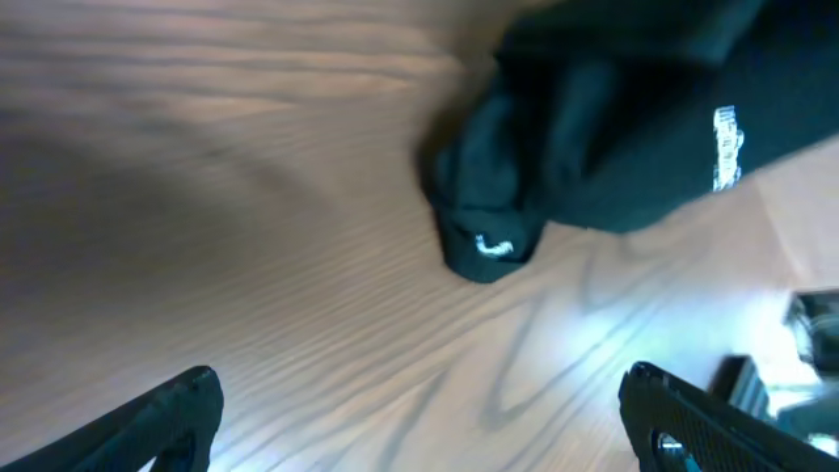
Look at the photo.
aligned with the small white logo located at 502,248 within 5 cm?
no
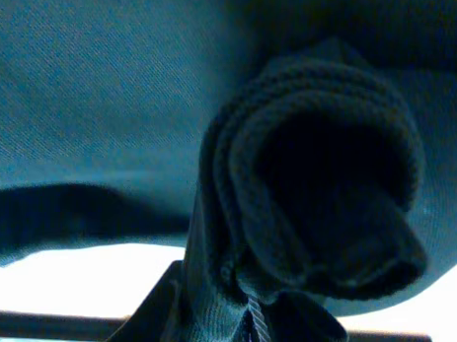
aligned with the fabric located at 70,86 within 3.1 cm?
no
